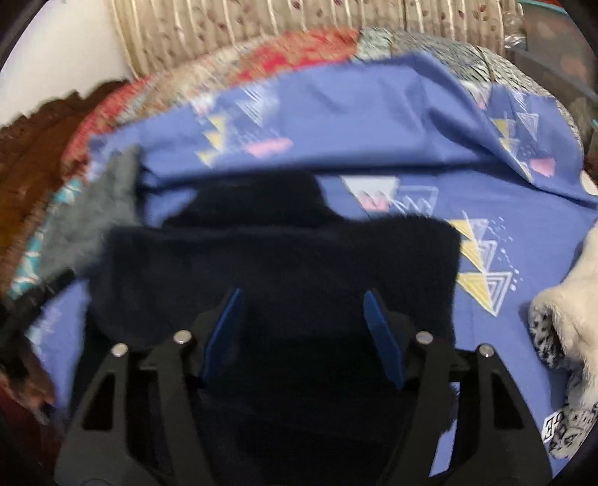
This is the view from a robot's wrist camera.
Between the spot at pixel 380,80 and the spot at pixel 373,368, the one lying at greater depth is the spot at pixel 380,80.
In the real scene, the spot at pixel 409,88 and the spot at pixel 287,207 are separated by 26.8 cm, point to point.
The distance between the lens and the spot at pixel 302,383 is 12.2 cm.
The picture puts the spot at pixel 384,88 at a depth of 28.8 cm.
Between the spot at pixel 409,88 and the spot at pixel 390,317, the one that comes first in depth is the spot at pixel 390,317.
